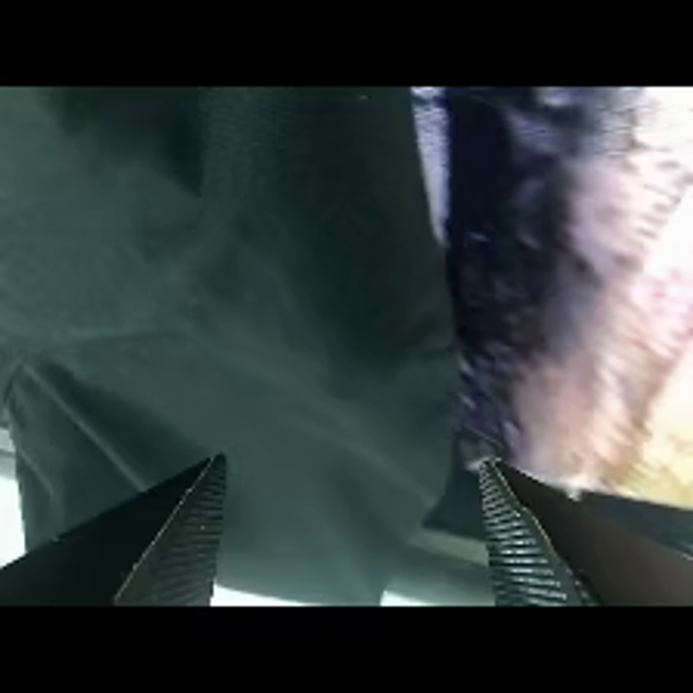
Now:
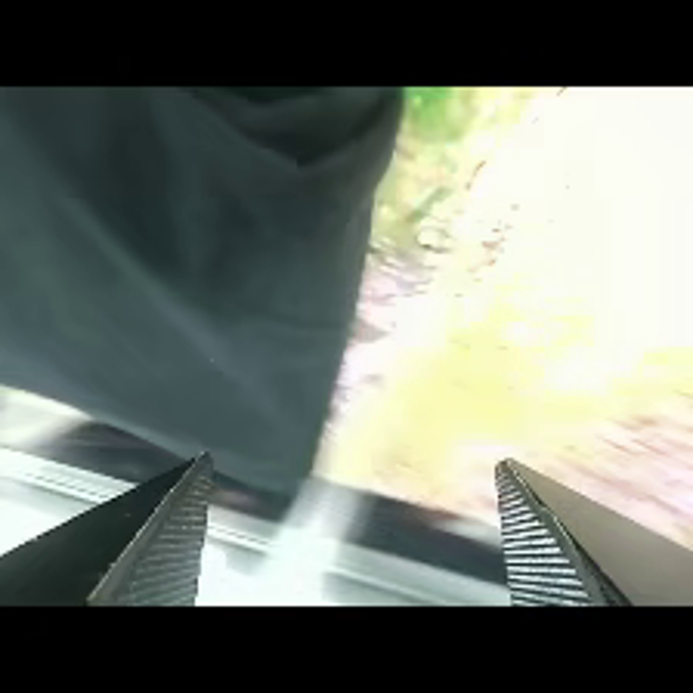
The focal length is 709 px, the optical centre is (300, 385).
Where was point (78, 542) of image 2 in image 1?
on the gripper
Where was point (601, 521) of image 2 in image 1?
on the gripper
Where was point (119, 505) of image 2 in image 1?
on the gripper
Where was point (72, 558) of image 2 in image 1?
on the gripper
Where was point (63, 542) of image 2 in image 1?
on the gripper
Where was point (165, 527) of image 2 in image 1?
on the gripper
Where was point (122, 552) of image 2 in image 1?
on the gripper
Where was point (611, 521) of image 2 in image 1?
on the gripper
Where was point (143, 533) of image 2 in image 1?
on the gripper
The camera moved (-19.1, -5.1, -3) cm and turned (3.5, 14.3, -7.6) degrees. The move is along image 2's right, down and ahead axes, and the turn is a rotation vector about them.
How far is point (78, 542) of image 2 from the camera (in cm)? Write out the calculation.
Same point in image 1: it moves with the camera, so can't triangulate
Estimated depth ≈ 12.4 cm
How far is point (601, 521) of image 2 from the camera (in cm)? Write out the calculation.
Same point in image 1: it moves with the camera, so can't triangulate
Estimated depth ≈ 13.6 cm
